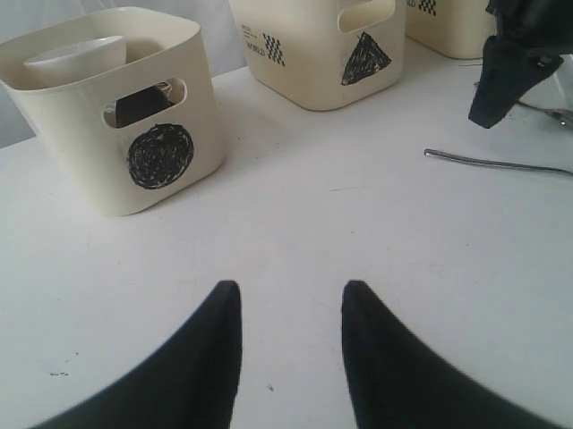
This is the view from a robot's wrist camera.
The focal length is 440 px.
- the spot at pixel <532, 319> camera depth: 10.7 inches.
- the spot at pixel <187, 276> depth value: 14.0 inches.
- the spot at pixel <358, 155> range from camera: 18.0 inches.
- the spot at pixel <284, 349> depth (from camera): 11.2 inches.
